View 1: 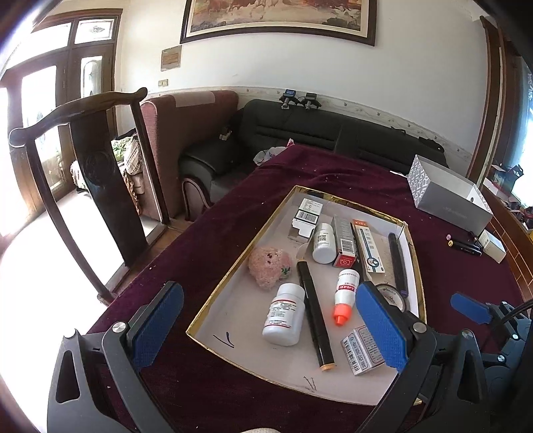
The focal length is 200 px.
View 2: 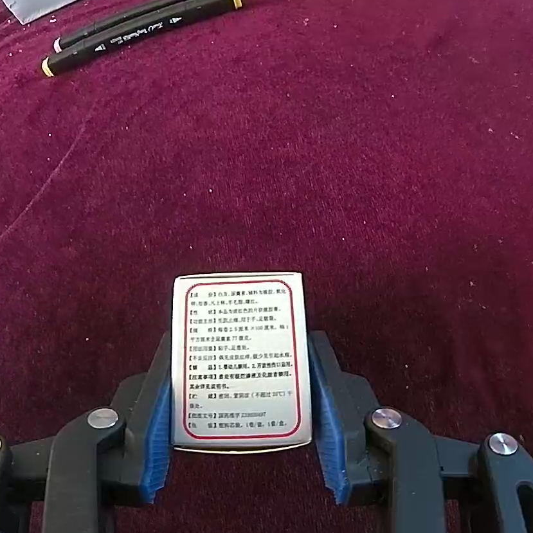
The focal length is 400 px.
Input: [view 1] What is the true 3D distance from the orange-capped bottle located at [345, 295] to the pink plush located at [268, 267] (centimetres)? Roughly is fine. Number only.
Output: 9
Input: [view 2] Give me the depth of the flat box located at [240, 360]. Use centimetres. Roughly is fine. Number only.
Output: 9
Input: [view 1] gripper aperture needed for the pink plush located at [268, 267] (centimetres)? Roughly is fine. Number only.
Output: 5
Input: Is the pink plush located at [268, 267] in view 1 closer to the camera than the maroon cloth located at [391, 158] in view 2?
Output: No.
